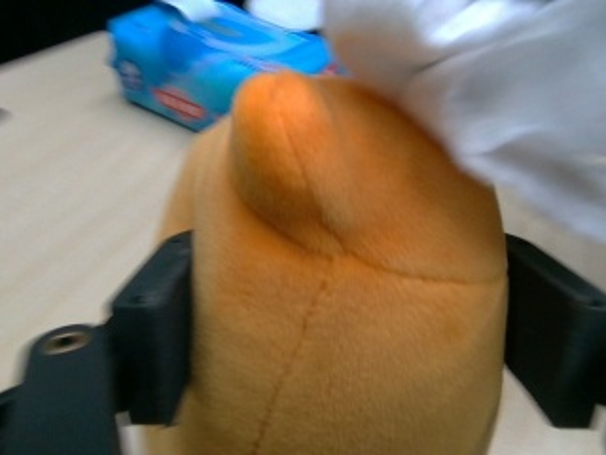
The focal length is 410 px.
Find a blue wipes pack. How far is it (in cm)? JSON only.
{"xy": [211, 63], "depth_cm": 29.7}
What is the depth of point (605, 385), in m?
0.071
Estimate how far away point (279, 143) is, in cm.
6.6
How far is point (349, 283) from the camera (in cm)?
6.8
